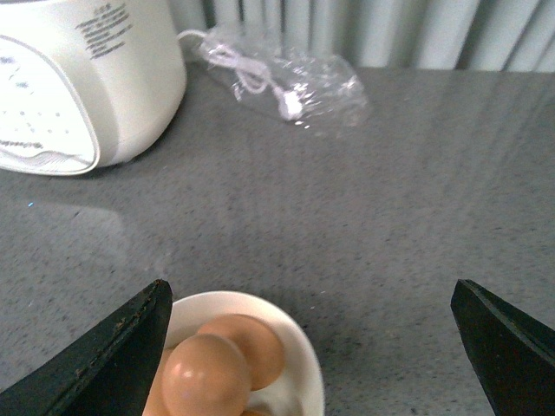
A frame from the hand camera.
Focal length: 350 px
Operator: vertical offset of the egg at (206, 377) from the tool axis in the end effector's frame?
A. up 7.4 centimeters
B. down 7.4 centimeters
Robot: B
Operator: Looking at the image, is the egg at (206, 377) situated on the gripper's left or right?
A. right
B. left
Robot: B
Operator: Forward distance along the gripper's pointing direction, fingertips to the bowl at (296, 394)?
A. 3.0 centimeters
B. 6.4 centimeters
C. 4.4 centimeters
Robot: C
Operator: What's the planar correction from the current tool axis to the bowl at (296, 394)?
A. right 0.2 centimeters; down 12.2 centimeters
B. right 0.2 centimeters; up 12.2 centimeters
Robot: A
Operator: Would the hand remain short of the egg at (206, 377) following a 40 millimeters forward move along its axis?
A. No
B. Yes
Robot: A
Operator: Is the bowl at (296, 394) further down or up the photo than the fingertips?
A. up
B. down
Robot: B
